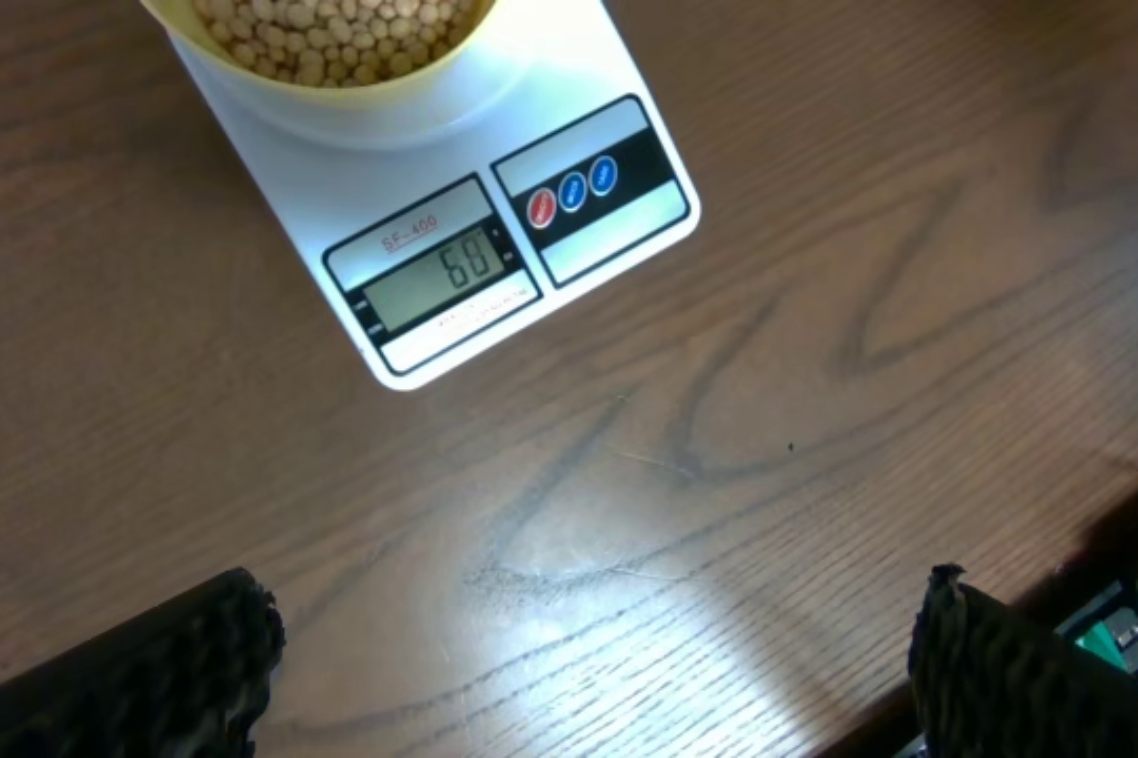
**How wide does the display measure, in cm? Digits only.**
2.0

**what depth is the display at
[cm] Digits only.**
27.0

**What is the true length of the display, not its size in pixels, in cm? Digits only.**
5.2

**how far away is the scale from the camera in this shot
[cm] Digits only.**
26.8

